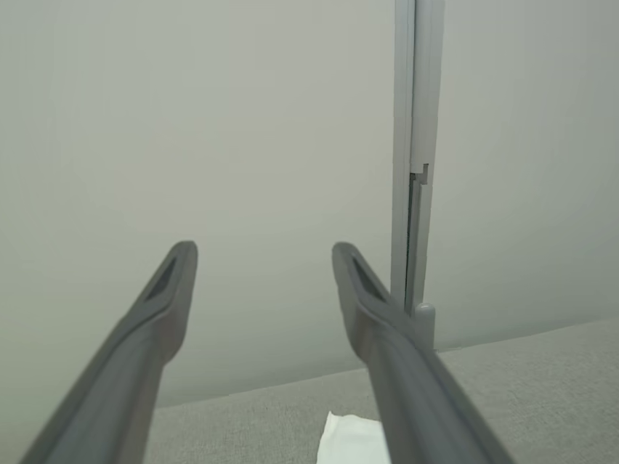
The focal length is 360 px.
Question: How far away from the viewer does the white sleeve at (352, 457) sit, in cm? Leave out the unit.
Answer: 28.2

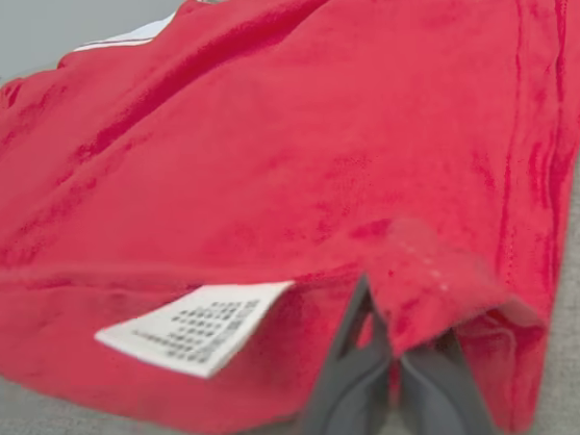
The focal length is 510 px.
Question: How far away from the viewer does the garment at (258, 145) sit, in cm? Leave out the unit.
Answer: 22.5

